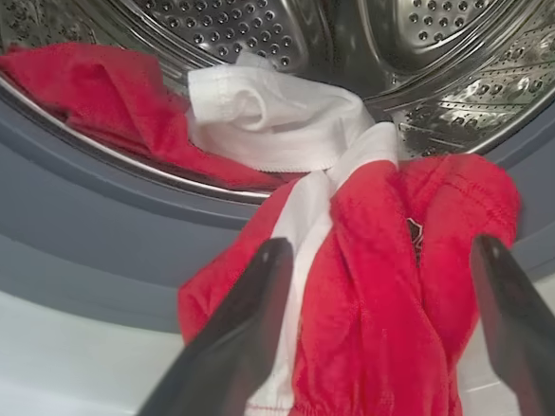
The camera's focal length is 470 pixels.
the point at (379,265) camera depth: 7 in
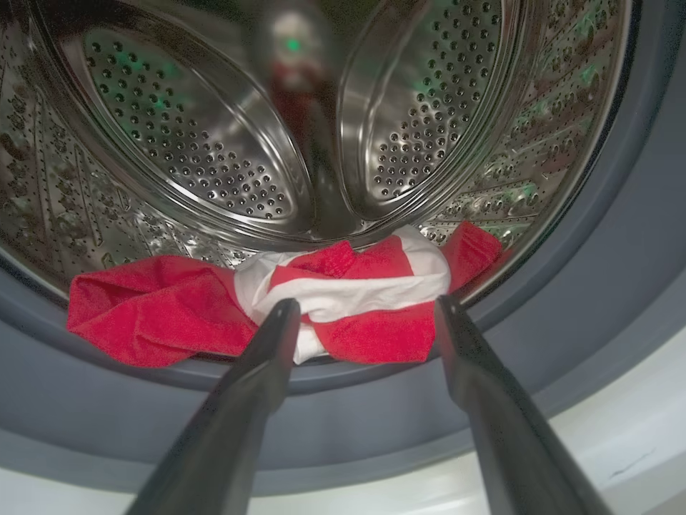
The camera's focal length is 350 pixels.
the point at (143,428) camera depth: 7 in
